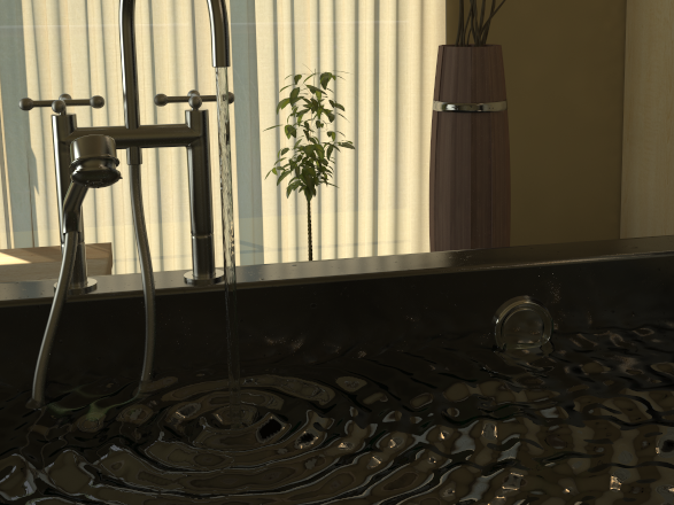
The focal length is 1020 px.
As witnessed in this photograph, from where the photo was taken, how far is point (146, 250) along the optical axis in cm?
133

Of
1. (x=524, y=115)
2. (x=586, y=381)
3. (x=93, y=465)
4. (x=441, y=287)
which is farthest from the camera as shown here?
(x=524, y=115)

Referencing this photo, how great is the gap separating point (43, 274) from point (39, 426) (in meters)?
1.61

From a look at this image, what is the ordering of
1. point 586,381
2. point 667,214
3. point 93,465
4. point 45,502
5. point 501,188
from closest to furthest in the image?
1. point 45,502
2. point 93,465
3. point 586,381
4. point 501,188
5. point 667,214

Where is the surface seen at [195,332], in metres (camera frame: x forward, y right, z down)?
(1.36, -0.18, 0.10)

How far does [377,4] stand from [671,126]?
1.09 m

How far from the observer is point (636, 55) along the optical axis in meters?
3.58

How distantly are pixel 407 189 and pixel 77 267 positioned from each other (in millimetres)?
2356

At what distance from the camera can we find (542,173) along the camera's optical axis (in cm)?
374

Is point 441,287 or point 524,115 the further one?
point 524,115

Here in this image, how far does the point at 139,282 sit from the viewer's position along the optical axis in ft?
4.50

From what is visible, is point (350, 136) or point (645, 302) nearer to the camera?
point (645, 302)

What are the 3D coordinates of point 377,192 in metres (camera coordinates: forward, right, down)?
(3.60, 0.14, -0.21)

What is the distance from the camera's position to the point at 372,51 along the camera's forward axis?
3501 mm

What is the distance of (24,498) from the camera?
1056 mm

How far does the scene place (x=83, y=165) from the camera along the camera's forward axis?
1.12 metres

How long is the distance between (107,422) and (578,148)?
2.83 m

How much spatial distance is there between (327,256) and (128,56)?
7.79ft

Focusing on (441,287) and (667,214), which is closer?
(441,287)

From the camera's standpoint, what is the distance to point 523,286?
1.42m

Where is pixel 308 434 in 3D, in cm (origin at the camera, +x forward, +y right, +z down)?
(117, -3, 20)

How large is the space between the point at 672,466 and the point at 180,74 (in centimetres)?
263

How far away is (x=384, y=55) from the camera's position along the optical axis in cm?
349
